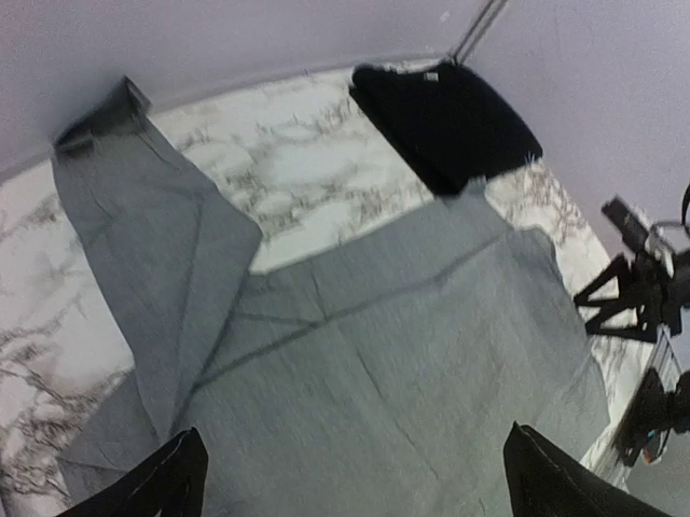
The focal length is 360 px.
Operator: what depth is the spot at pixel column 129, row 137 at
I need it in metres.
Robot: 0.356m
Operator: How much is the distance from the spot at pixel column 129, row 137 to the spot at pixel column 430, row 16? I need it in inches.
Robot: 20.8in
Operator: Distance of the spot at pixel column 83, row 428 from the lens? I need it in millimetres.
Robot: 238mm
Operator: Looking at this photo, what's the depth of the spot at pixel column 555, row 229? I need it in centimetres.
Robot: 52.6cm
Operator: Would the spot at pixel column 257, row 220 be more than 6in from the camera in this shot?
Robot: Yes
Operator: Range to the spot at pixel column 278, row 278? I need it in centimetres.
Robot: 35.3cm
